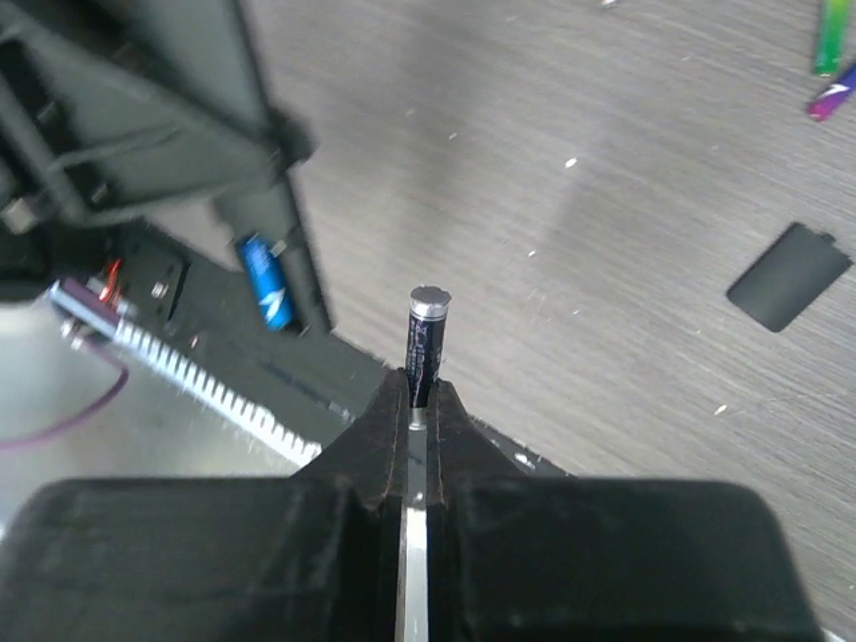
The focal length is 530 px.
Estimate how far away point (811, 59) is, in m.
0.28
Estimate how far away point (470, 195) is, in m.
0.36
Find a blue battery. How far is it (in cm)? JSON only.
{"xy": [262, 268], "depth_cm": 21.6}
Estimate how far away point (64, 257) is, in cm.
41.4
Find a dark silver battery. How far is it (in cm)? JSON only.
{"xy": [430, 301], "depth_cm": 12.4}
